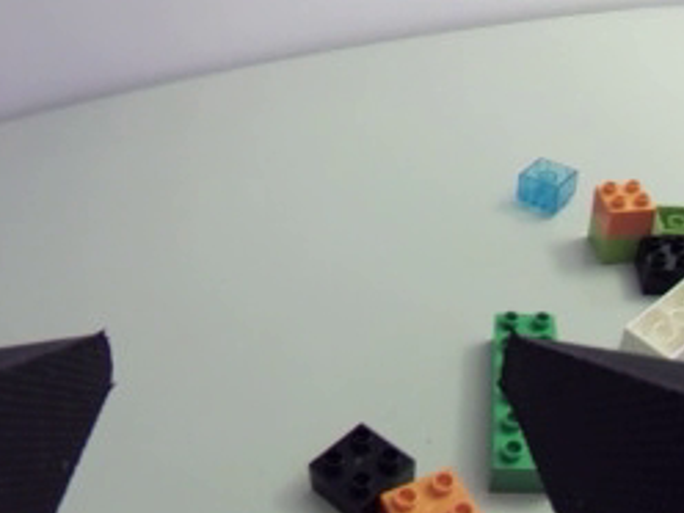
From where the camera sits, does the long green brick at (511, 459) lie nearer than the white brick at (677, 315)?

Yep.

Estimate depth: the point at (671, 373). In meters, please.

I'd estimate 0.074 m.

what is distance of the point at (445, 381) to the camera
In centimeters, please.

Its depth is about 30.4 cm.

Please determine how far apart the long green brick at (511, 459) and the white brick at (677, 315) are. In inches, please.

Straight line: 4.9 in.

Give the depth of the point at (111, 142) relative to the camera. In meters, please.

Maybe 0.565 m.

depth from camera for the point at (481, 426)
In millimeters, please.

The camera is 280 mm from the point at (481, 426).

